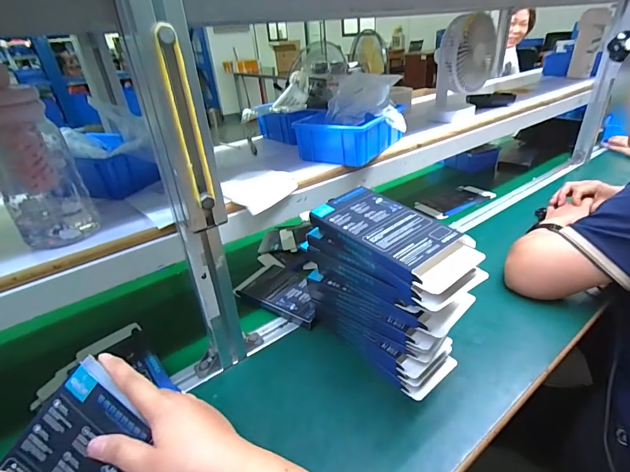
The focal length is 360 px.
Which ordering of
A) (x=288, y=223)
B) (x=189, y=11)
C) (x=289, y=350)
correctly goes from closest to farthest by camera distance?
(x=189, y=11), (x=289, y=350), (x=288, y=223)

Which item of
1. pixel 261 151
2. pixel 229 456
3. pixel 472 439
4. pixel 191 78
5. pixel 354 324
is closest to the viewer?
pixel 229 456

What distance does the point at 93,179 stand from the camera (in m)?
0.506

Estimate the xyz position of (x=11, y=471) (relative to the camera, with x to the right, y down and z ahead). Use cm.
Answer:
(-24.9, 19.4, 30.2)

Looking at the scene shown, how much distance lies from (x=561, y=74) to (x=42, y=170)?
1507mm

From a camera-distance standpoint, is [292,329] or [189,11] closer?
[189,11]

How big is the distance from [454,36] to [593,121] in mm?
715

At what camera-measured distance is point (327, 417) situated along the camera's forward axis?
0.458m

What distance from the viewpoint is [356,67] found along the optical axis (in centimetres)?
209.8

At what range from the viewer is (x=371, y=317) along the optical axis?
1.572ft

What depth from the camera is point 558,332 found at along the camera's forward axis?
0.546 meters

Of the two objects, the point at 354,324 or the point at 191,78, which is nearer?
the point at 191,78

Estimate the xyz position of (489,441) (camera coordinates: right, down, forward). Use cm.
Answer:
(20.7, 24.3, 41.9)

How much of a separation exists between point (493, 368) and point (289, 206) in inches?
14.84

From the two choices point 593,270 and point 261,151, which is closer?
point 593,270

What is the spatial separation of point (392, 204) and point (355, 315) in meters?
0.164

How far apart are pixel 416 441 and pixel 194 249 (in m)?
0.348

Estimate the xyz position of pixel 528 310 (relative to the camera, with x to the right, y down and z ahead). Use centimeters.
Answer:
(36.2, 12.6, 59.6)

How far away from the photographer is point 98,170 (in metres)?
0.514

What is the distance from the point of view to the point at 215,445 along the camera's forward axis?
11.02 inches

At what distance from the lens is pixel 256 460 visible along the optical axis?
0.902 feet

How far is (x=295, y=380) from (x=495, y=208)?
0.702 meters

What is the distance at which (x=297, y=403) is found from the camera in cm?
47.7
